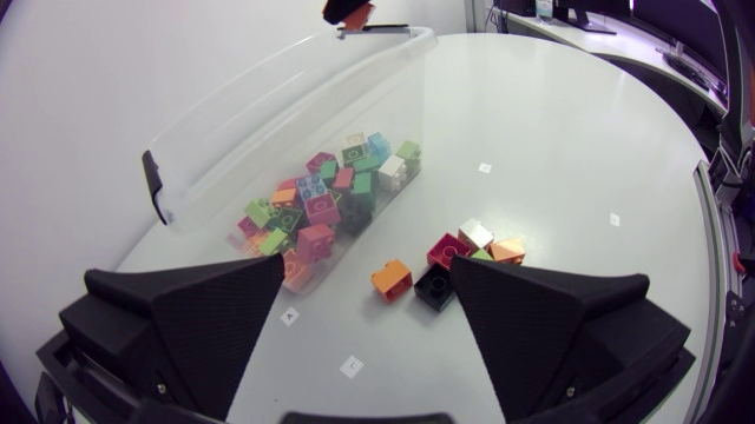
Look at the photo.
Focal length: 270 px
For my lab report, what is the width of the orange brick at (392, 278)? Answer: 1.3 inches
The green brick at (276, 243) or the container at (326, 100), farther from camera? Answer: the green brick
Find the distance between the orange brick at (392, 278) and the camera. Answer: 8.8 inches
